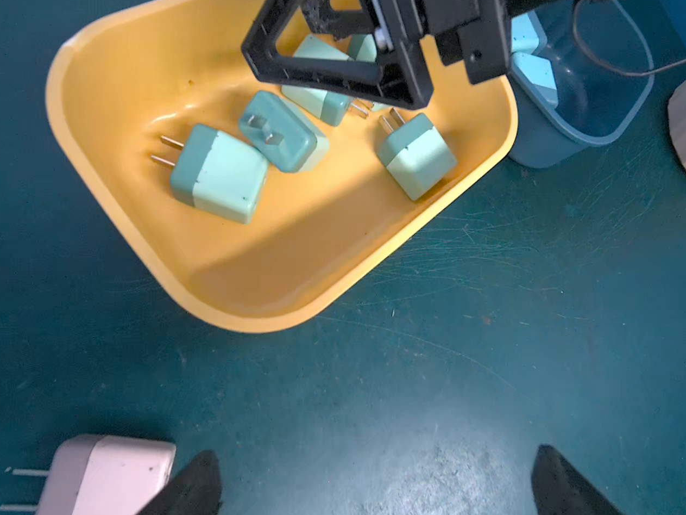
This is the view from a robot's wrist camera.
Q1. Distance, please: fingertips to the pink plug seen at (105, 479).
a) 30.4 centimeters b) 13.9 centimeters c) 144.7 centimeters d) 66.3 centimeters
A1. b

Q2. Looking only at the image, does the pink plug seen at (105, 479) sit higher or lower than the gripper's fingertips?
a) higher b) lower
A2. b

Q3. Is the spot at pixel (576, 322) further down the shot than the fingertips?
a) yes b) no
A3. b

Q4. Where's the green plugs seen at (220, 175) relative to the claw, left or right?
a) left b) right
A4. a

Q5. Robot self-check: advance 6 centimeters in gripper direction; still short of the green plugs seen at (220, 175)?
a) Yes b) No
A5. a

